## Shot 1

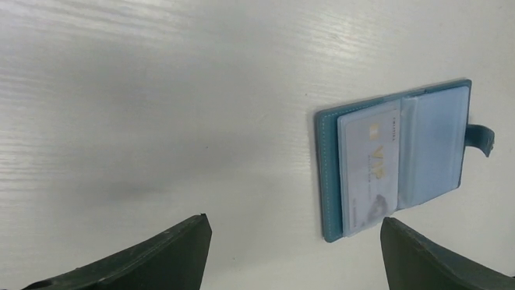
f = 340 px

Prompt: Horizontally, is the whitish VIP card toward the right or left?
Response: Right.

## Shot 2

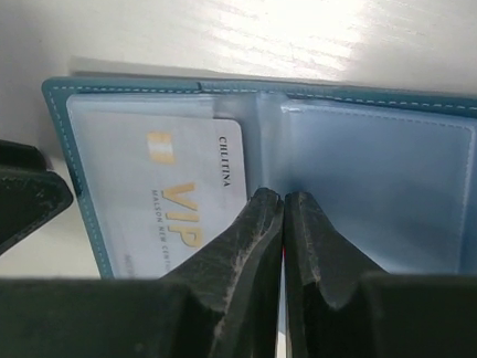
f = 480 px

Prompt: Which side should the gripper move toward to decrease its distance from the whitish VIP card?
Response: Left.

